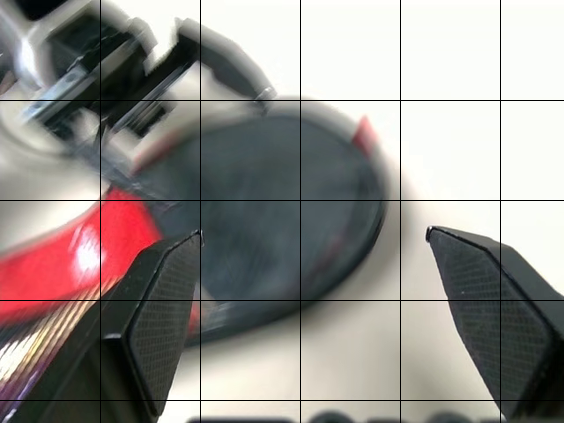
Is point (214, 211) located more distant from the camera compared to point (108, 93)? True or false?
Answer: True
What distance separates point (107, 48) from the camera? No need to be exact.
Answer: 17cm
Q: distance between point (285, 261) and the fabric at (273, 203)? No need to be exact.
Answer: 4cm
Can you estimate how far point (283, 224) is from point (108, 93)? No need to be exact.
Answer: 12cm
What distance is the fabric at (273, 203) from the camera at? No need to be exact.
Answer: 23cm
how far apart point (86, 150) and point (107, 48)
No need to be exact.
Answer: 5cm
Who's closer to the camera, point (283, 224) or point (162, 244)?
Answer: Point (162, 244)
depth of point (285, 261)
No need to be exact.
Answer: 20cm
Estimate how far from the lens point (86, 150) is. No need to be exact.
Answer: 17cm
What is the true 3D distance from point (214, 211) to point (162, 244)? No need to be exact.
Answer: 15cm
